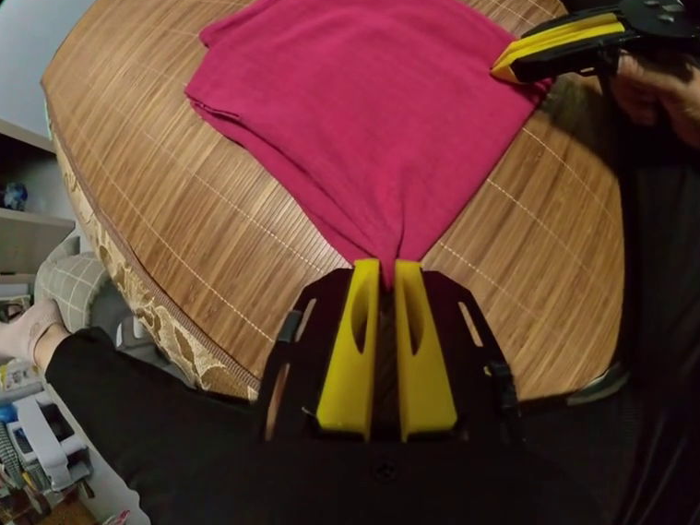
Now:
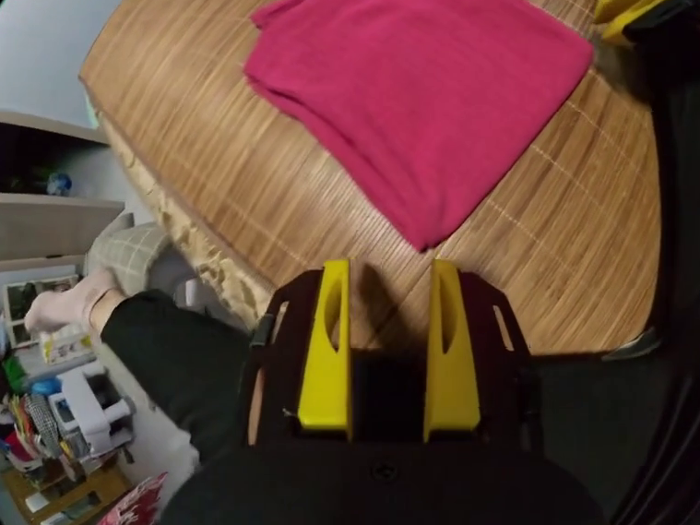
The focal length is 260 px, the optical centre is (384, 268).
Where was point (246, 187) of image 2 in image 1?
[182, 224]
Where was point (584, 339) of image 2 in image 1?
[550, 382]
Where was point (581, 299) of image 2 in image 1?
[545, 343]
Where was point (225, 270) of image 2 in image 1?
[160, 318]
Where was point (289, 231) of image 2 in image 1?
[226, 277]
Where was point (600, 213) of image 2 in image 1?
[565, 253]
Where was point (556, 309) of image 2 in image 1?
[520, 356]
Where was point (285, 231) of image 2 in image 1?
[222, 277]
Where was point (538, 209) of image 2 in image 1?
[500, 253]
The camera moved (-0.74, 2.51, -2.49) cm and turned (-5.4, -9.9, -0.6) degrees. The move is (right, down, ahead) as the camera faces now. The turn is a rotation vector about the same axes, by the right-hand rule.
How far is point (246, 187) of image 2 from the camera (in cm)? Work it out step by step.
In image 1: (182, 224)
Lens distortion: too large to triangulate
Depth ≈ 27.3 cm
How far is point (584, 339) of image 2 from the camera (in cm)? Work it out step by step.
In image 1: (550, 382)
Lens distortion: too large to triangulate
Depth ≈ 23.6 cm
